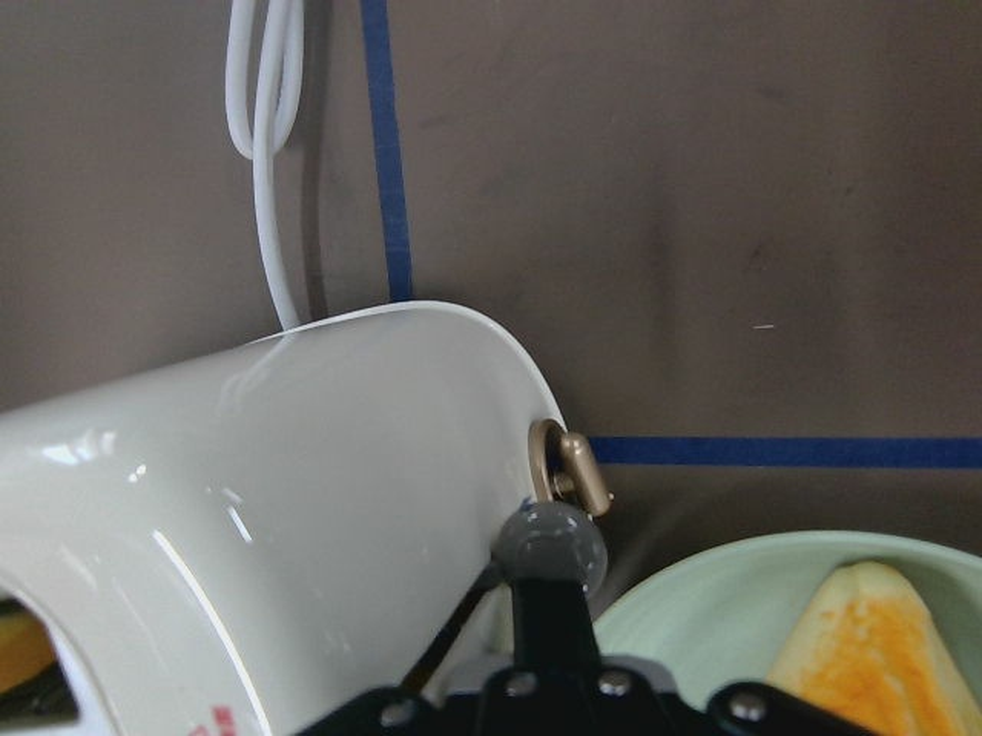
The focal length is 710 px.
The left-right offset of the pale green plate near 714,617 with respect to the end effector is 6.4 cm to the right.
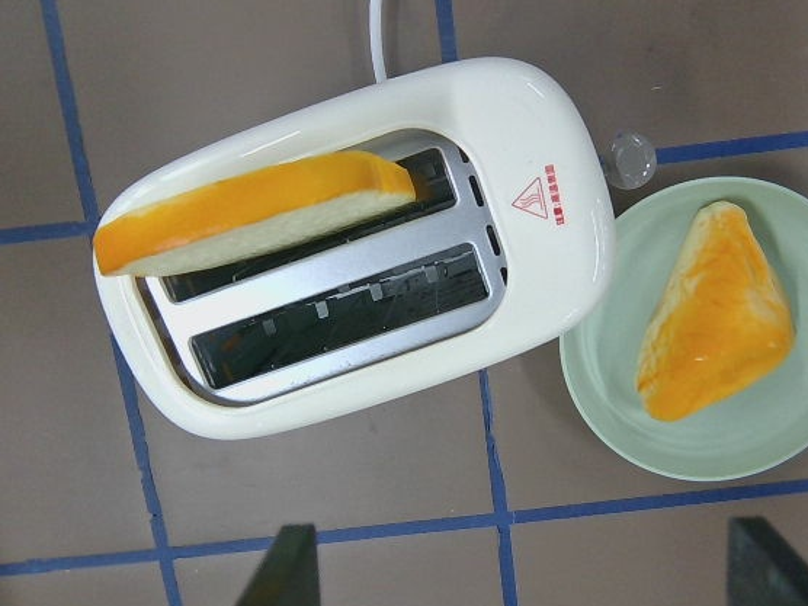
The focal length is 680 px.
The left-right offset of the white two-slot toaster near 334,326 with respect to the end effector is 7.3 cm to the left.
